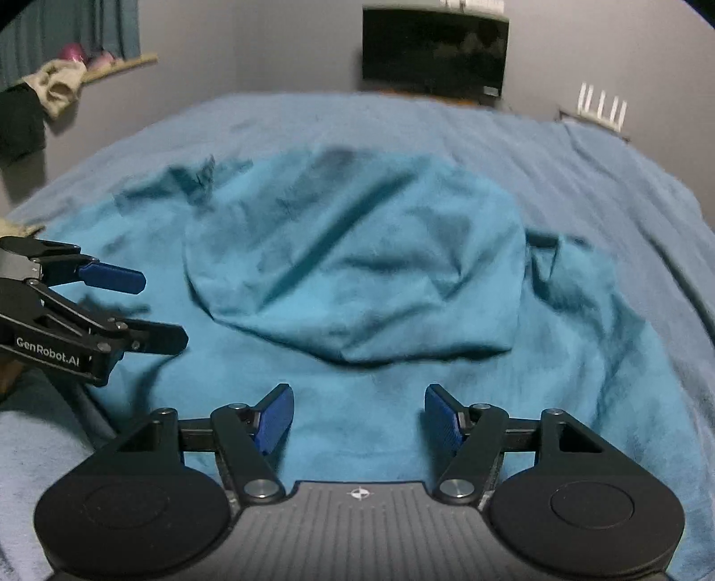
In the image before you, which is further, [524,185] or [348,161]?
[524,185]

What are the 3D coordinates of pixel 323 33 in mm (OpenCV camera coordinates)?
(-258, -1903, 1703)

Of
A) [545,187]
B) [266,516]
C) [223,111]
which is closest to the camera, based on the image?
[266,516]

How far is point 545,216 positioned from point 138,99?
8.360ft

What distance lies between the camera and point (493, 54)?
51.51 inches

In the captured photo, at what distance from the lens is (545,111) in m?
1.488

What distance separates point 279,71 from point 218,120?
1.819 metres

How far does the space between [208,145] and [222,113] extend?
0.367m

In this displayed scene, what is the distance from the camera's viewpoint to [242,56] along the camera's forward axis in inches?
78.30

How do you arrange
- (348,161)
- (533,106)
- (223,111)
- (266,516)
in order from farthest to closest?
(533,106) → (223,111) → (348,161) → (266,516)

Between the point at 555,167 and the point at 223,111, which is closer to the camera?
the point at 555,167

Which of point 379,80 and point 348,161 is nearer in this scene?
point 348,161

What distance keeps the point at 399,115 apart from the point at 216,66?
230.5 cm

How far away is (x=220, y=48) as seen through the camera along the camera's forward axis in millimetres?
1897

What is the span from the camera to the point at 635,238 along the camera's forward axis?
1.140ft

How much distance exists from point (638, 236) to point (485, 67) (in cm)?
162.3

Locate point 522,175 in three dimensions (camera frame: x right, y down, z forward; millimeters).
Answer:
(257, -221, 468)

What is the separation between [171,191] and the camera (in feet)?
1.152

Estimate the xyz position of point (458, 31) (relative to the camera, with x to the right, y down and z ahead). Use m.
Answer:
(0.519, -1.515, 1.288)

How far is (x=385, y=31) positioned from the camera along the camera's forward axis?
1.428 metres

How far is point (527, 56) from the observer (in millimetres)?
1325

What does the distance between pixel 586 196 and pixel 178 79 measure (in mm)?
2673

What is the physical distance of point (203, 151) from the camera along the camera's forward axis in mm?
537
